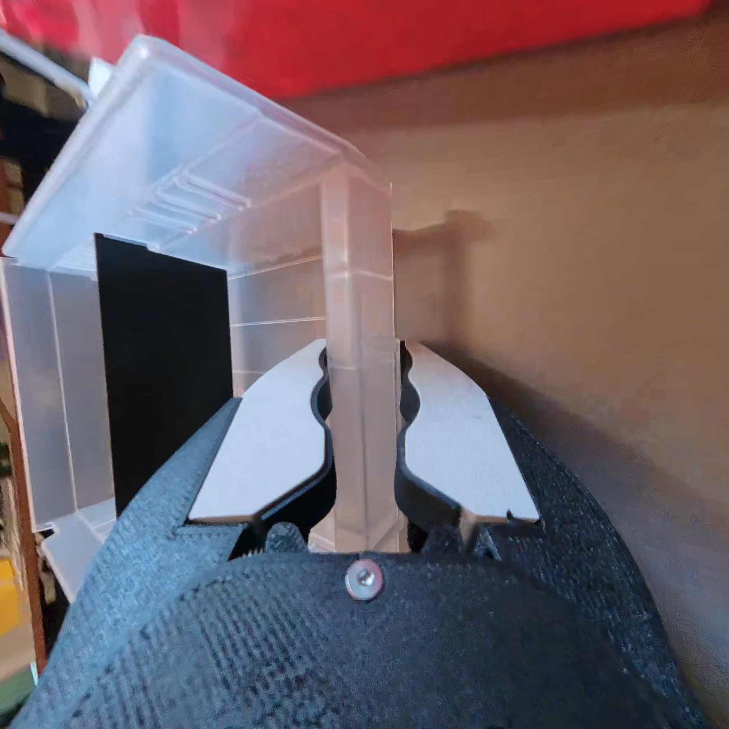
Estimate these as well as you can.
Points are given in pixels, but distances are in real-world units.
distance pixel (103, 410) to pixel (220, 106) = 30.8cm
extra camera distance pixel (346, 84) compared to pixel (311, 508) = 7.7cm
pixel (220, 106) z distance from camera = 8.3cm
